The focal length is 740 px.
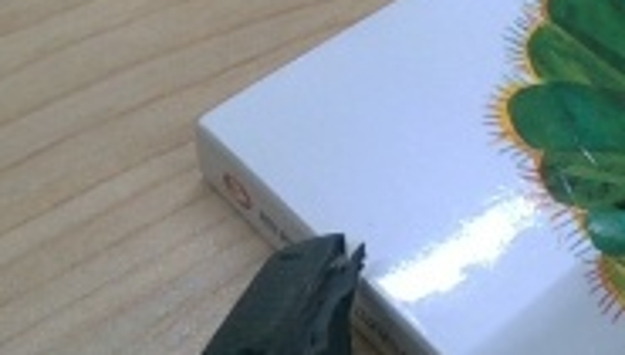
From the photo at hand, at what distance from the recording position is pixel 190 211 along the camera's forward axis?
12.8 centimetres

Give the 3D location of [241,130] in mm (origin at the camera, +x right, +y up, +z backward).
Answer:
(-9, 6, -104)

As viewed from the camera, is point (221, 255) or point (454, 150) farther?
point (221, 255)

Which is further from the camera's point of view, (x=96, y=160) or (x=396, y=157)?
(x=96, y=160)

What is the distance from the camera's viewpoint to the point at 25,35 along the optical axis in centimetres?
14.5

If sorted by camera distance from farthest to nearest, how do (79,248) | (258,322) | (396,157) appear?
(79,248), (396,157), (258,322)

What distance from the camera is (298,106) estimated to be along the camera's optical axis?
0.106m

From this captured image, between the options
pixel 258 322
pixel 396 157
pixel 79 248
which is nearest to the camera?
pixel 258 322

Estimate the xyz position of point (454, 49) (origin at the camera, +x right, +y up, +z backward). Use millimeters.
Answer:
(23, 21, -120)

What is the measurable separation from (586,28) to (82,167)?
91 millimetres

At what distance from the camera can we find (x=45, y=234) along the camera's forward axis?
0.124 m

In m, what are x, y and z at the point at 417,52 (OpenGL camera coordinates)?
(0.017, 0.020, -0.118)

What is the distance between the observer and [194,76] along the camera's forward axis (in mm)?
143

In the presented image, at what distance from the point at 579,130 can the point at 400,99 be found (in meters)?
0.029

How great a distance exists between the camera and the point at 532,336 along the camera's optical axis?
0.293 feet

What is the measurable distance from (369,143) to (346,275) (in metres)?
0.022

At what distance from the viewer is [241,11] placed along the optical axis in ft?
0.500

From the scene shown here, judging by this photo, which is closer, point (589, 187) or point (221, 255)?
point (589, 187)

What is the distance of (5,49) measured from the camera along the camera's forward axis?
0.143m

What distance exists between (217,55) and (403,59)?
44mm

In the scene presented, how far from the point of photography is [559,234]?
9.7cm

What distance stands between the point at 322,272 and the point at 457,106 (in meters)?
0.038
